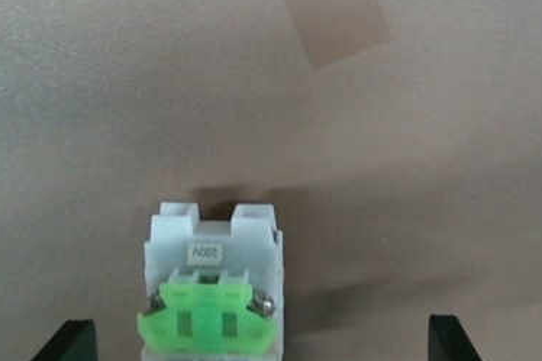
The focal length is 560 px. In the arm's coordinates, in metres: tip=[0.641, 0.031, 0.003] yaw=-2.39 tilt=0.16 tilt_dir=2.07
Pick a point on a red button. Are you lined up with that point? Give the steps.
Red button: pixel (207, 319)
Spot straight below the gripper: (266, 328)
Gap right in the picture ≈ -0.014 m
Gap up in the picture ≈ 0.013 m
Picture right, in the arm's axes = (cos(yaw), sin(yaw)) = (cos(-2.39), sin(-2.39)) = (-0.731, -0.683)
Picture up, in the arm's axes = (-sin(yaw), cos(yaw)) = (0.683, -0.731)
Move = gap right * picture right + gap up * picture up = -0.014 * (-0.731, -0.683) + 0.013 * (0.683, -0.731) = (0.019, 0.000) m
New position = tip + move = (0.641, 0.031) + (0.019, 0.000) = (0.660, 0.031) m
Distance to move = sqrt(0.019^2 + 0.000^2) = 0.019 m
Lined up (within 0.02 m)? 0.019 < 0.02, so yes
